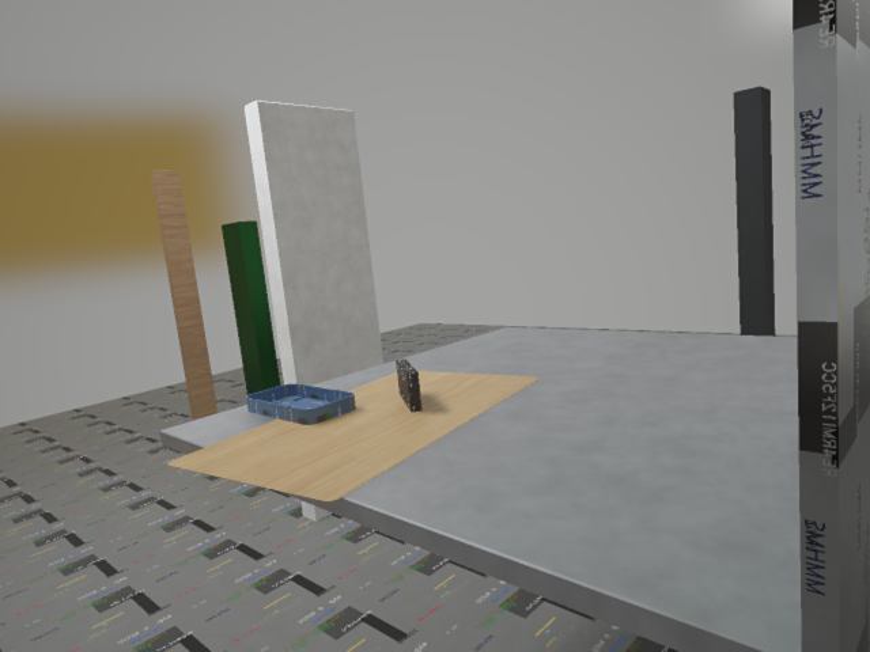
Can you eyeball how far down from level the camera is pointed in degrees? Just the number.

8

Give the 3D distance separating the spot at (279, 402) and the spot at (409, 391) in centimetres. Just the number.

31.5

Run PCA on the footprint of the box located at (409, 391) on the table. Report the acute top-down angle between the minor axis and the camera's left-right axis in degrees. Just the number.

11

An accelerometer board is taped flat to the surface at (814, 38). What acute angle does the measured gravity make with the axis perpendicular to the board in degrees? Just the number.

90

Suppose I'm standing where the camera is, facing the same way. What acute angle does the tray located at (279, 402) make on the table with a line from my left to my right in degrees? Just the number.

43

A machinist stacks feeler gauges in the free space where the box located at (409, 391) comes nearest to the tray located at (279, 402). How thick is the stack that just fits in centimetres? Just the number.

8.9

